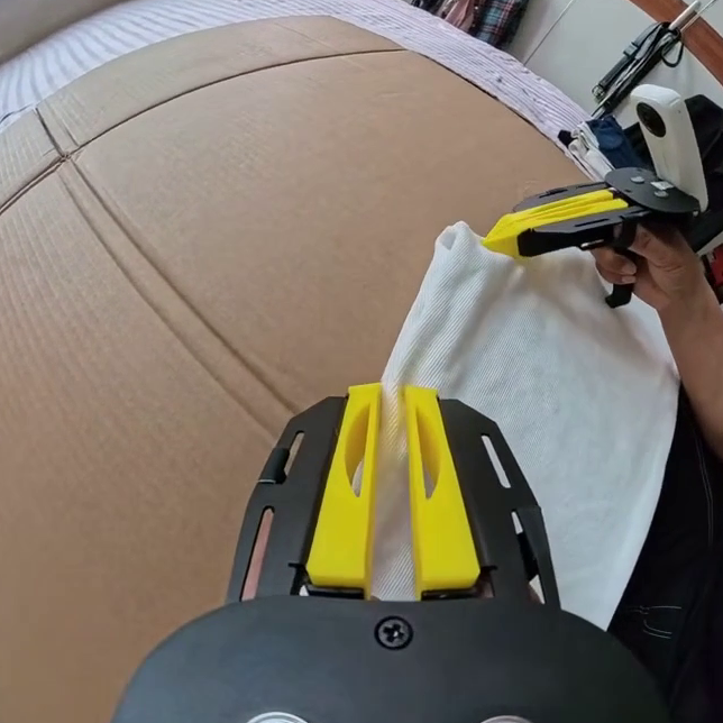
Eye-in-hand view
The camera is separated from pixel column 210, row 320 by 236 mm.
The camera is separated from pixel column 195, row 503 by 187 mm.
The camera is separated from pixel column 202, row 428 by 207 mm.
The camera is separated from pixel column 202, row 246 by 256 mm.
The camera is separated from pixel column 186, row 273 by 244 mm.
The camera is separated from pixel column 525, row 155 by 443 mm.
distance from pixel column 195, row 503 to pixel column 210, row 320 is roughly 138 mm
